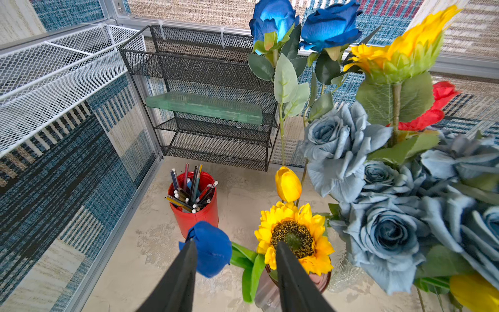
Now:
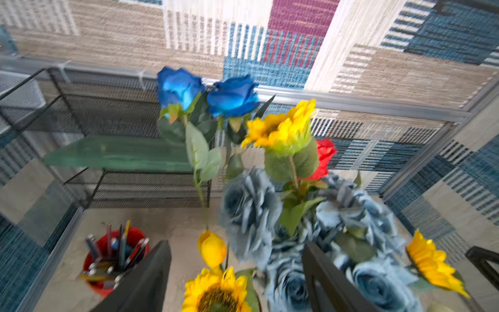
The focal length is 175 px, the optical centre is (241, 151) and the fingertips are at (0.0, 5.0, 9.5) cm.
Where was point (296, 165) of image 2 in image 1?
[401, 103]
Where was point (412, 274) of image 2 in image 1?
out of view
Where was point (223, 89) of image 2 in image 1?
[322, 15]
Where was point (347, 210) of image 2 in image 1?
[471, 157]
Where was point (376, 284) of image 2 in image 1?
out of view
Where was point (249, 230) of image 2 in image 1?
[346, 155]
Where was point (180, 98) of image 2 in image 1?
[277, 27]
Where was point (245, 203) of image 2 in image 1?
[344, 127]
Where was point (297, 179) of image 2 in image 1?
[399, 122]
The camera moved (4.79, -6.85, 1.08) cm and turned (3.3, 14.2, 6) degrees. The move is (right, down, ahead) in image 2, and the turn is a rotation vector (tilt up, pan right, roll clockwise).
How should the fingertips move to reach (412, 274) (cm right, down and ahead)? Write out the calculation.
In image 1: out of view, so can't triangulate
Estimated depth ≈ 16.8 cm
Right of the camera ≈ 16.5 cm
Down from the camera ≈ 11.1 cm
From the fingertips = (right, down, depth) - fingertips = (16.5, 11.1, 16.8) - (0.0, 5.0, 9.5) = (16.5, 6.1, 7.3) cm
Between the fingers? no
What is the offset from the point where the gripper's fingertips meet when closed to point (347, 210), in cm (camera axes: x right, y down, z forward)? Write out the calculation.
In image 1: (471, 157)
Lens distortion: small
Corrected for the turn = (471, 157) rotated by (-3.3, -14.2, -6) degrees = (380, 148)
Disparity in y = 148 - 210 = -62 px
Pixels from centre = 148 - 151 = -3 px
Depth = (focal length · move down - pixels from centre · move ahead) / disparity = (175 · (-6.85) - (-3) · 1.08) / (-62) = (-1198.75 - (-3.24)) / (-62) = -1195.51 / (-62) = 19.3 cm
Right of the camera ≈ 11.8 cm
Down from the camera ≈ 6.1 cm
From the fingertips = (right, down, depth) - fingertips = (11.8, 6.1, 19.3) - (0.0, 5.0, 9.5) = (11.8, 1.1, 9.8) cm
Between the fingers? no
